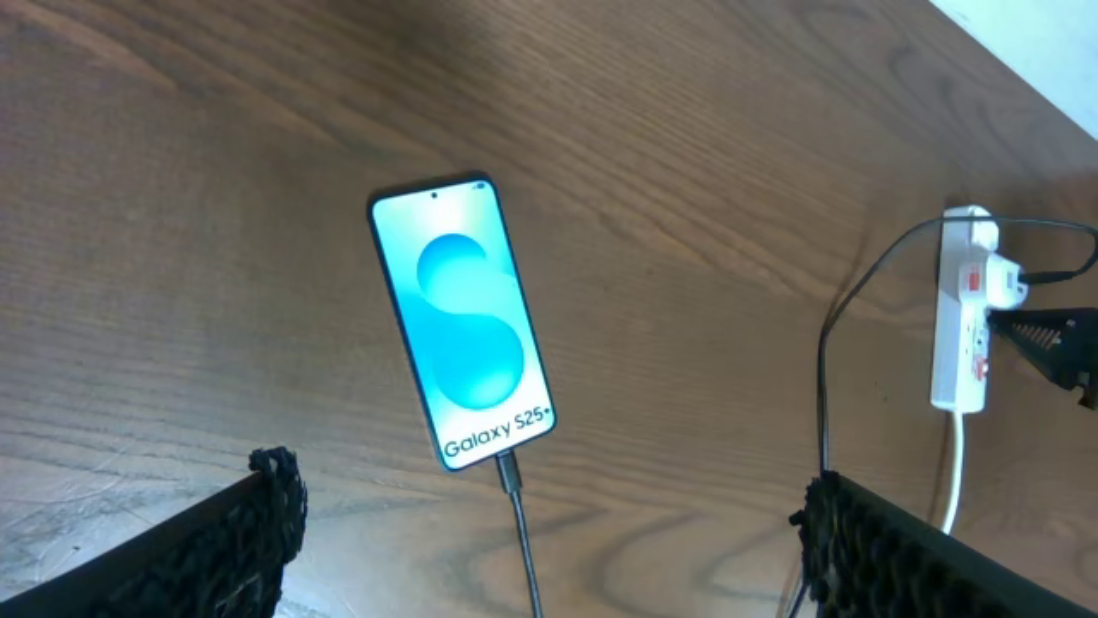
1. To reach the white adapter, which way would the phone need to slide across the image, right or left?
right
2. Is the phone supposed to come closer to the camera or go farther from the camera to get to the white adapter?
farther
3. Is the phone under 40 mm across? Write 1 for yes and 0 for no.
0
